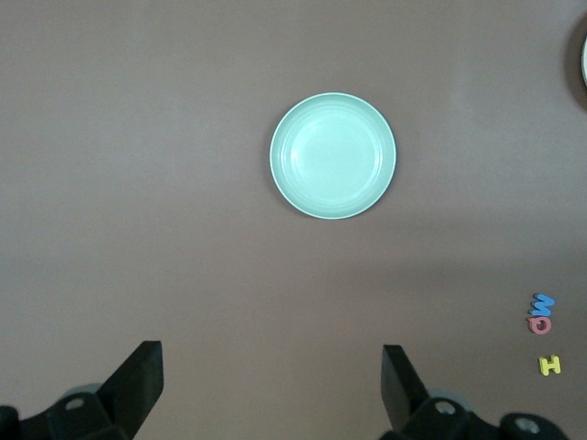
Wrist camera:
Input: Point to a mint green plate, then give the depth in inches. Write "skip" for anything that's not in the picture.
Output: (334, 155), 24.1 inches
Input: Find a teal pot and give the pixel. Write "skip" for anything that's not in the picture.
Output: skip
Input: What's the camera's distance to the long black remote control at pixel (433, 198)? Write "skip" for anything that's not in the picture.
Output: skip
